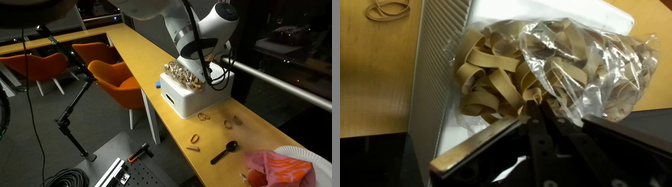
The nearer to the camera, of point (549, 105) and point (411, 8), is point (549, 105).
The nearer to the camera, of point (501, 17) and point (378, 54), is point (501, 17).
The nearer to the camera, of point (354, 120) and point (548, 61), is point (548, 61).
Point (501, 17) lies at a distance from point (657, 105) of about 58.0 inches.
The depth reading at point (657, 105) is 49.4 inches.
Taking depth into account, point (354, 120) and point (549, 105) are 14.2 inches apart.
